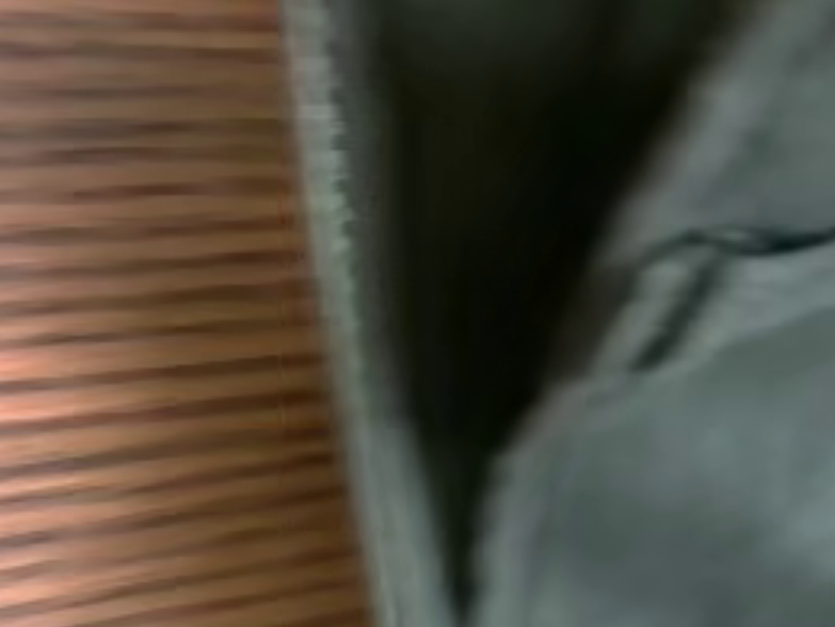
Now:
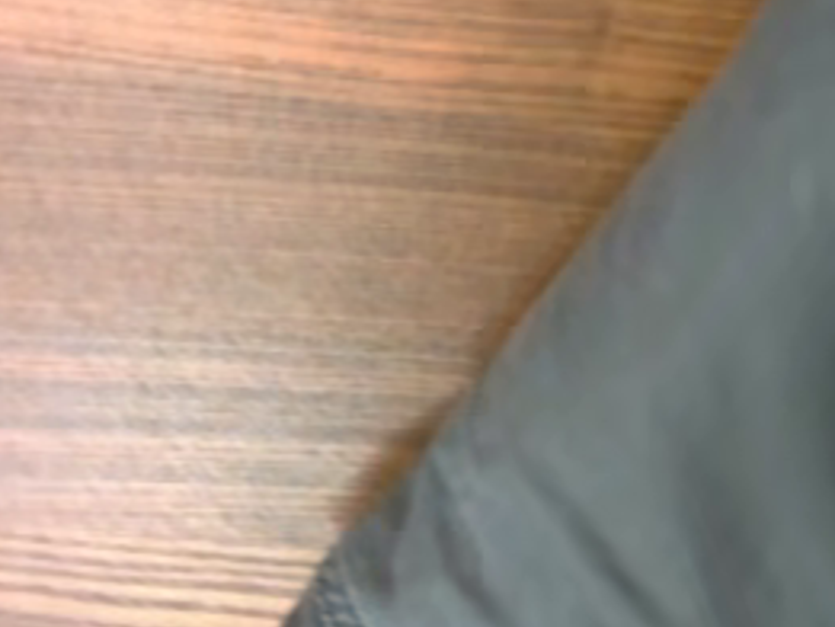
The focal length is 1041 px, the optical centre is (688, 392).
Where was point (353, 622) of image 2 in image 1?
out of view
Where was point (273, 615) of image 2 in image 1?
out of view
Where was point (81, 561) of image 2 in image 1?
out of view
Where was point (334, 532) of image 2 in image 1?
out of view
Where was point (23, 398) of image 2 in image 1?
out of view
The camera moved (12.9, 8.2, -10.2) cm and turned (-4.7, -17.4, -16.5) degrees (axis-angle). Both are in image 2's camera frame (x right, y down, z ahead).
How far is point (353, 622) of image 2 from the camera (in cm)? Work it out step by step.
In image 1: out of view, so can't triangulate
Estimated depth ≈ 27.8 cm
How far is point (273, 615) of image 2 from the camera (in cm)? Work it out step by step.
In image 1: out of view, so can't triangulate
Estimated depth ≈ 27.6 cm
